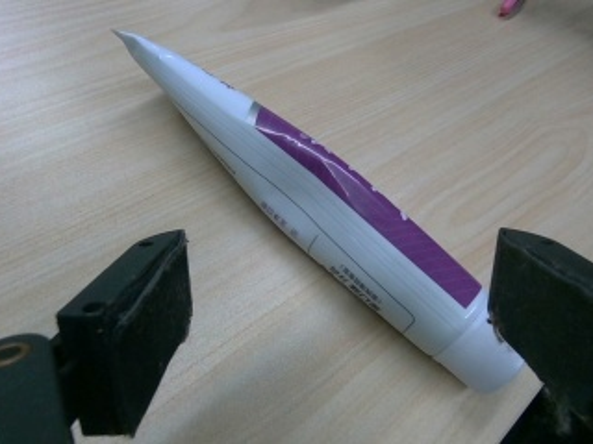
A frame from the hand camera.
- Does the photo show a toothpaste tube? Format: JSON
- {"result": true}
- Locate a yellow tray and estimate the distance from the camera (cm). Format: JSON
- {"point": null, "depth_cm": null}
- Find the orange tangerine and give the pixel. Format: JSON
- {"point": null}
